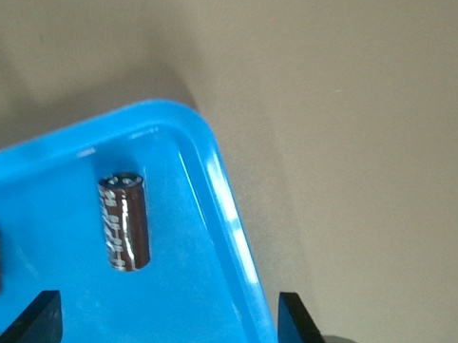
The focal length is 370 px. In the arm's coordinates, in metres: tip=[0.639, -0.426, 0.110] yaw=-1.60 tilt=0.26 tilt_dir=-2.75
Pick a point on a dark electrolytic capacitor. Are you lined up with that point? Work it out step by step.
Dark electrolytic capacitor: pixel (124, 222)
Going straight down, the gripper lands at: (161, 212)
Gap right in the image ≈ -0.025 m
Gap up in the image ≈ 0.007 m (measured in the arm's xy plane; from this camera angle, the point appears below the landing spot)
Image right, in the arm's axes = (cos(yaw), sin(yaw)) = (cos(-1.60), sin(-1.60)) = (-0.029, -1.000)
Image up, in the arm's axes = (-sin(yaw), cos(yaw)) = (1.000, -0.029)
Move = gap right × image right + gap up × image up = -0.025 × (-0.029, -1.000) + 0.007 × (1.000, -0.029) = (0.008, 0.025) m
Target = tip + move = (0.639, -0.426) + (0.008, 0.025) = (0.647, -0.401) m
Distance to move = √(0.008² + 0.025²) = 0.026 m
Lined up (within 0.02 m)? 0.026 ≥ 0.02, so no
